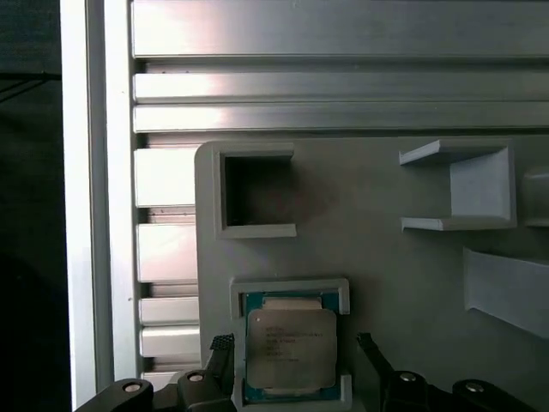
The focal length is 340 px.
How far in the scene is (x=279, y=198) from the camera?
0.178m

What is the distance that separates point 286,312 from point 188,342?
60mm

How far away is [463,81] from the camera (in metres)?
0.188

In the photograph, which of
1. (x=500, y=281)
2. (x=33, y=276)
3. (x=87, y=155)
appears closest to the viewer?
(x=500, y=281)

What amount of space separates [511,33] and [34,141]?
46.25 inches

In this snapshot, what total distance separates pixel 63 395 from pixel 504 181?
4.220ft

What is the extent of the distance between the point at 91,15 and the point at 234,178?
118 mm

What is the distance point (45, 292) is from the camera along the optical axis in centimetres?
100.4

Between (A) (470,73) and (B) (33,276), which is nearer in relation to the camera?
(A) (470,73)

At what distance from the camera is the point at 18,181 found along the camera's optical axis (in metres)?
0.997

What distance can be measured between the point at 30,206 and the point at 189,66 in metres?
1.060

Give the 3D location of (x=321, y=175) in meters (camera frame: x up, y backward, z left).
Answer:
(0.018, -0.179, -0.025)

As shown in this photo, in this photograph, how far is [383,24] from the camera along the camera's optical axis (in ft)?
0.609

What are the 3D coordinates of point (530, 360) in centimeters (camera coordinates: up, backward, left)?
(-8.2, -18.4, -14.1)

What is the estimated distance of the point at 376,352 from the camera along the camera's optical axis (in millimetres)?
131

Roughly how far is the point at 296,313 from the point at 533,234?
0.138 metres

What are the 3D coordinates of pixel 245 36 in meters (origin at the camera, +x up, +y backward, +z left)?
(0.093, -0.182, 0.015)

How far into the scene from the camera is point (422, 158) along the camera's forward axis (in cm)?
15.9

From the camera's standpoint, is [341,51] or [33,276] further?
[33,276]

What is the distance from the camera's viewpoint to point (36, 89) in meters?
1.004

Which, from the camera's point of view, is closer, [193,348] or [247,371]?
[247,371]

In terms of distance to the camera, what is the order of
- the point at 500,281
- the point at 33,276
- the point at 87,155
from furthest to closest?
1. the point at 33,276
2. the point at 87,155
3. the point at 500,281

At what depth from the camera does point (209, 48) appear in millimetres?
182
